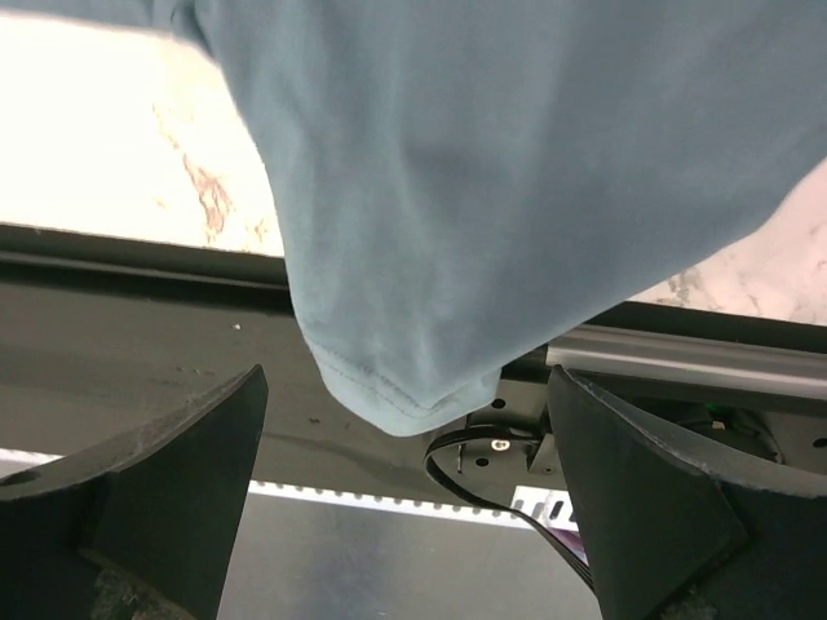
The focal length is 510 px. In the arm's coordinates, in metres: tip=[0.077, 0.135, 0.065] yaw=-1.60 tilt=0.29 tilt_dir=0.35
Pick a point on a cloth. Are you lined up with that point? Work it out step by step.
Cloth: at (492, 168)
Where the gripper would land: (415, 316)
Gap right in the image ≈ 0.023 m
Gap up in the image ≈ 0.046 m
Image right, in the arm's axes = (cos(yaw), sin(yaw)) = (cos(-1.60), sin(-1.60)) = (-0.029, -1.000)
Image up, in the arm's axes = (-sin(yaw), cos(yaw)) = (1.000, -0.029)
Move = gap right × image right + gap up × image up = 0.023 × (-0.029, -1.000) + 0.046 × (1.000, -0.029) = (0.045, -0.024) m
New position = tip + move = (0.077, 0.135) + (0.045, -0.024) = (0.122, 0.111) m
Distance to move = √(0.045² + (-0.024)²) = 0.051 m
Lined up (within 0.02 m)? 0.051 ≥ 0.02, so no
